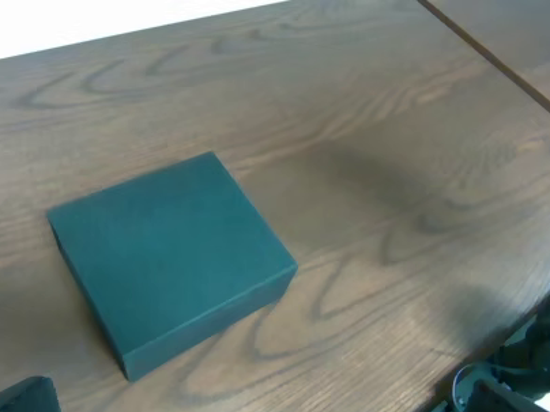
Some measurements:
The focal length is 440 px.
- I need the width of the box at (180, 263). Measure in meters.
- Approximately 0.199 m
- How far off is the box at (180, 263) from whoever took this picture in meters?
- Approximately 0.451 m
